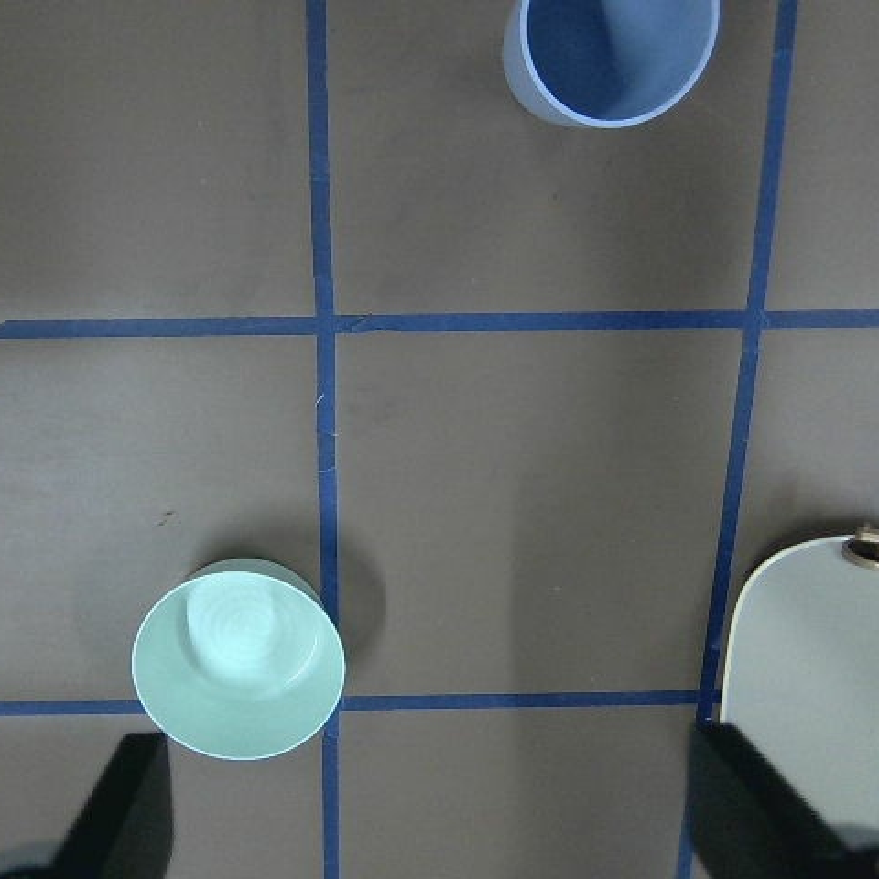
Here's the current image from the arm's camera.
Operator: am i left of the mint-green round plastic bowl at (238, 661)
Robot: No.
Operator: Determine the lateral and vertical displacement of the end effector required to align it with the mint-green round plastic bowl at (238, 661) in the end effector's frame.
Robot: Left by 9.0 centimeters / down by 11.4 centimeters.
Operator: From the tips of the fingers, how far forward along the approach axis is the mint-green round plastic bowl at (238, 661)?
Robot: About 35.1 centimeters.
